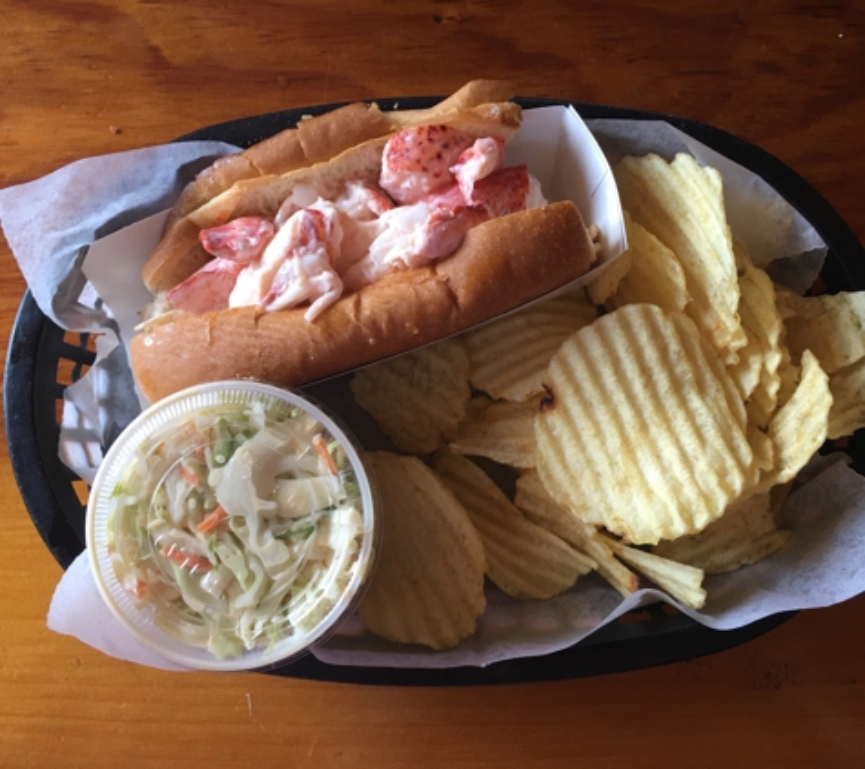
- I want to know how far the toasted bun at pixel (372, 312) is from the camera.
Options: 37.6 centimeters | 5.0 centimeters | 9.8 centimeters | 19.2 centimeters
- 37.6 centimeters
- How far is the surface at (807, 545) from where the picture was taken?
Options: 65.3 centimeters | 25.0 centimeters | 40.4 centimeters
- 40.4 centimeters
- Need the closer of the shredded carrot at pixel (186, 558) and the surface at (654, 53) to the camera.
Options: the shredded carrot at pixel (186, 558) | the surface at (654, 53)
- the shredded carrot at pixel (186, 558)
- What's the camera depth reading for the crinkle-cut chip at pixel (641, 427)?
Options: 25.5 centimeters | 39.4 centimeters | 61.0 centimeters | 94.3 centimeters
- 39.4 centimeters
